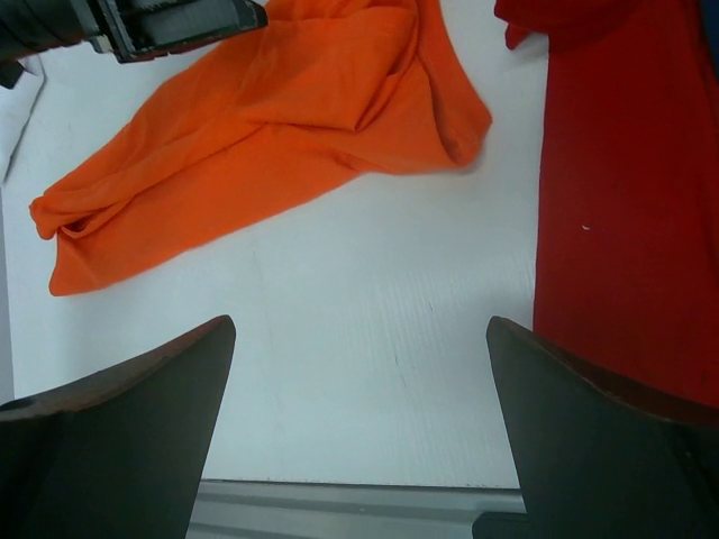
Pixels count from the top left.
**What is the remaining forward travel for the fingers to reach the cloth at pixel (348, 89)?**
It's 0.216 m.

**Estimate the left/right move needed to align the gripper with the cloth at pixel (348, 89).**
Close to 0.007 m left.

